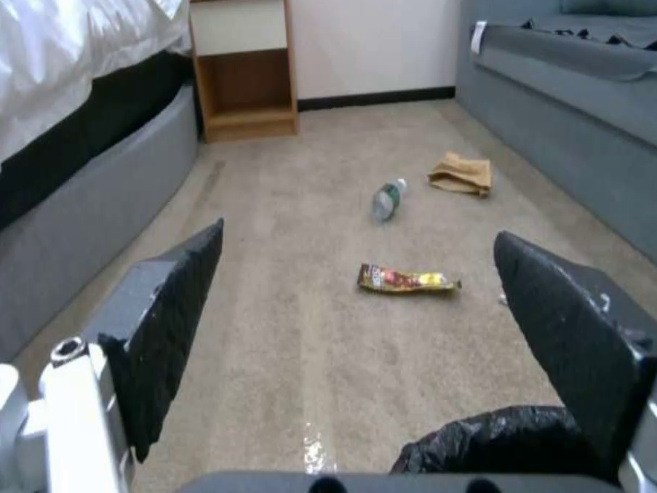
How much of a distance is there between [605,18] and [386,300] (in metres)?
1.114

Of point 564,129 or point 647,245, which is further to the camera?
point 564,129

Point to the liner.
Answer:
(492, 440)

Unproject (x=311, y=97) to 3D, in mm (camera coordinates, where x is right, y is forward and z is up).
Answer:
(-89, 1832, 576)

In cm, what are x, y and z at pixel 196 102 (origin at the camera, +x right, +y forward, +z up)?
(-56.1, 151.1, 45.9)

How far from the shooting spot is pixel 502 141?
1.358 metres

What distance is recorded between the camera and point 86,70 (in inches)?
28.78

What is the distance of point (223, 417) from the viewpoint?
0.563 metres

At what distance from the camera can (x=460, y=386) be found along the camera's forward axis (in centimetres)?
57.5

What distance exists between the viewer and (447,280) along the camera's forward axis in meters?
0.774

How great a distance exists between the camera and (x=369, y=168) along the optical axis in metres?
1.244

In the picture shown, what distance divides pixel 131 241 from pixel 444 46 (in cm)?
157.2

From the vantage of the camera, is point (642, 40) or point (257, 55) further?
point (257, 55)

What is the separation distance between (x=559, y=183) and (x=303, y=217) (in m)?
0.764

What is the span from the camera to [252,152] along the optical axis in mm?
1440

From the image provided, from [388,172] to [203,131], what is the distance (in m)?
0.867

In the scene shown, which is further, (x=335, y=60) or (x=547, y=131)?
(x=335, y=60)

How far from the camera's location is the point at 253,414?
56.5 cm
